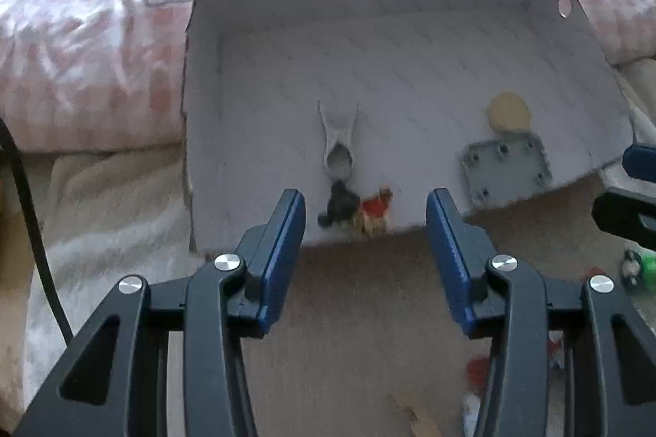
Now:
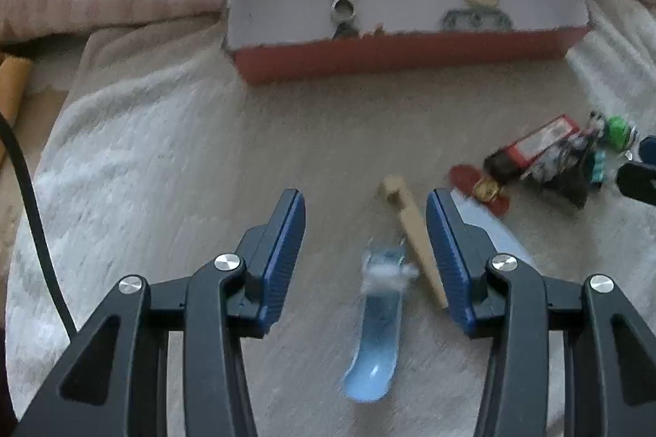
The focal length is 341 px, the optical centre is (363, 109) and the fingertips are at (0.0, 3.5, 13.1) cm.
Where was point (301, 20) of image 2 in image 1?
[288, 173]
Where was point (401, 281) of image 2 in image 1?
out of view
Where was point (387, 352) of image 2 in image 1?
out of view
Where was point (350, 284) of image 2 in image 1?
out of view
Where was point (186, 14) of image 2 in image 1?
[153, 144]
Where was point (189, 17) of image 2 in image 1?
[157, 148]
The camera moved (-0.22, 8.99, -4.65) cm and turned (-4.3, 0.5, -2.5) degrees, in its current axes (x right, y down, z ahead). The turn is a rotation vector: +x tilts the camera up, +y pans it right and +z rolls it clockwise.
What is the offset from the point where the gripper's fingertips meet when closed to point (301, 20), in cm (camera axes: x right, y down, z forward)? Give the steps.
Match in image 1: (288, 173)
Lens distortion: small
With the camera's turn undone = (288, 173) rotated by (4.3, -0.5, 2.5) degrees = (284, 144)
Parallax in y = 144 - 20 = 124 px
Pixels from centre = 144 - 109 = 35 px
Depth = (focal length * move down - pixels from centre * move ahead) / parallax = (341 * 8.99 - 35 * (-4.65)) / 124 = (3065.59 - (-162.75)) / 124 = 3228.34 / 124 = 26.0 cm
Right of the camera ~ -4.9 cm
Down from the camera ~ -7.1 cm
From the fingertips = (right, down, depth) - fingertips = (-4.9, -7.1, 26.0) - (0.0, 3.5, 13.1) = (-4.9, -10.6, 12.9) cm
Between the fingers? no
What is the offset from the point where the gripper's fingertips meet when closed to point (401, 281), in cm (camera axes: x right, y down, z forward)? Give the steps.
Match in image 1: out of view, so can't triangulate
Depth ~ 13.6 cm
Right of the camera ~ 1.7 cm
Down from the camera ~ 7.6 cm
From the fingertips = (right, down, depth) - fingertips = (1.7, 7.6, 13.6) - (0.0, 3.5, 13.1) = (1.7, 4.1, 0.5) cm
Between the fingers? no
